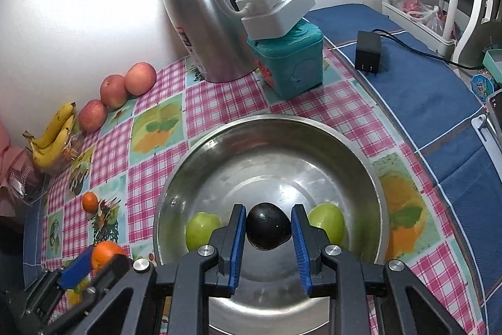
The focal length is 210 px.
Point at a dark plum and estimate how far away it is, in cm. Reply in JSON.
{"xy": [267, 226], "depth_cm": 11.9}
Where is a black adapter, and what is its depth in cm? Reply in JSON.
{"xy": [368, 56], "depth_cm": 25.6}
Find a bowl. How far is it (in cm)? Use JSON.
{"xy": [267, 133], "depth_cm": 24.1}
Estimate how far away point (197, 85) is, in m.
0.356
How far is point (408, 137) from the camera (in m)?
0.217
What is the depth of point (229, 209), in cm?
23.0
